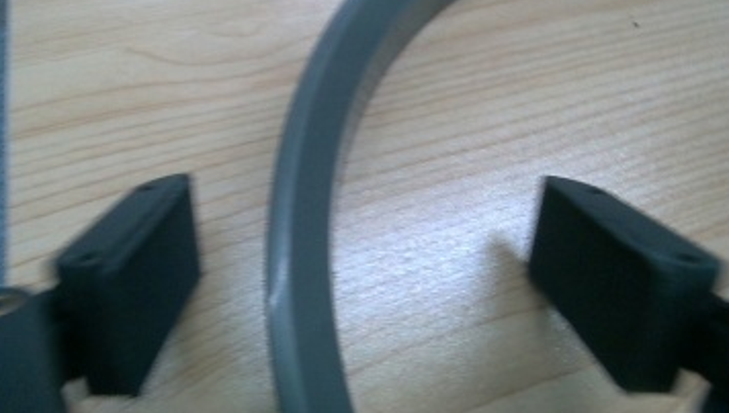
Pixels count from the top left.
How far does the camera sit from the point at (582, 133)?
That's 0.122 m.

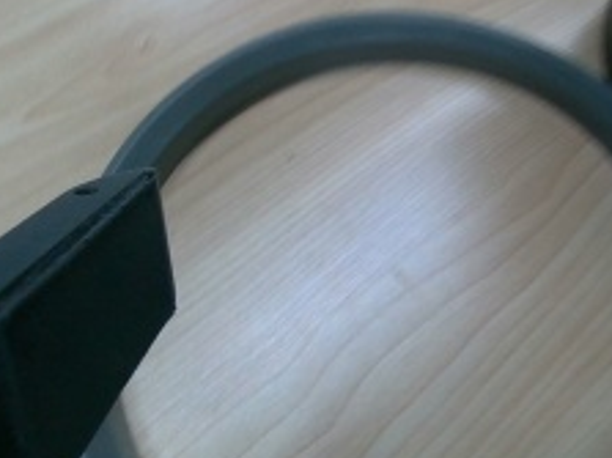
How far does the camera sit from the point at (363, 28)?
That's 0.272 m.

